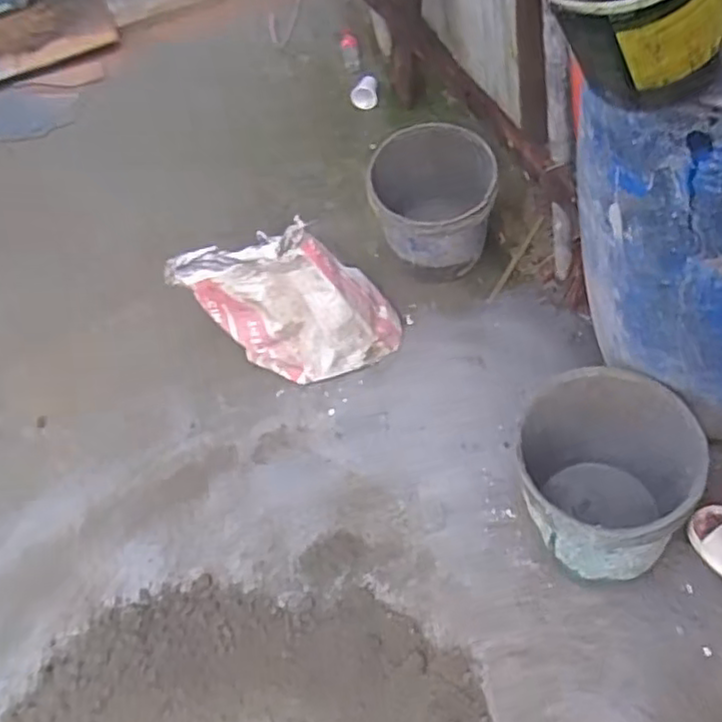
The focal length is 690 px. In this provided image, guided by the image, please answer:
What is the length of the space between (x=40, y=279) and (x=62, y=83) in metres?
0.89

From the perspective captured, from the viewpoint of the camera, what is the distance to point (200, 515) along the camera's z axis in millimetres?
1560

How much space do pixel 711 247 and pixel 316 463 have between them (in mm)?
999

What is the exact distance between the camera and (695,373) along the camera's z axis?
1.07 m

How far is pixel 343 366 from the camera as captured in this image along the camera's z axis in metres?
1.67

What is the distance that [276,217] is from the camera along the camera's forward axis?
6.433 ft

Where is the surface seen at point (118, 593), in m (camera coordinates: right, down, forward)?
(-0.465, 0.445, 1.494)

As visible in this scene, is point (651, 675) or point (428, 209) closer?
point (651, 675)

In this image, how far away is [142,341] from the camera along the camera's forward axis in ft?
6.09

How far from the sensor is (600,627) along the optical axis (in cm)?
124.7

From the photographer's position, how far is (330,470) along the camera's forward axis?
156.4 centimetres

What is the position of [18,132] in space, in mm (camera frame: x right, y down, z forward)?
(-1168, -799, 2445)

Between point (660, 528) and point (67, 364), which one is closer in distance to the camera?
point (660, 528)

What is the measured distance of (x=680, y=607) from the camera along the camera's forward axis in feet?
4.08

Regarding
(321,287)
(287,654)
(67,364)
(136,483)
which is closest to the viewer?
(287,654)

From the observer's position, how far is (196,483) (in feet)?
5.36

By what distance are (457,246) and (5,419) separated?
1.16 meters

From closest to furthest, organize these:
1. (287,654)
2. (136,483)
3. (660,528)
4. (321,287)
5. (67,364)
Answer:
(660,528) < (287,654) < (321,287) < (136,483) < (67,364)

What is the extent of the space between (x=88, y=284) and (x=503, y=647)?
1407mm

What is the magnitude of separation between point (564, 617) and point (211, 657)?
623 millimetres

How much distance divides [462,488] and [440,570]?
0.17m

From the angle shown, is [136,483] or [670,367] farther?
[136,483]

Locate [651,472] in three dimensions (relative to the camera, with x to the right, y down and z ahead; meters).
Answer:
(0.568, 0.215, 1.315)
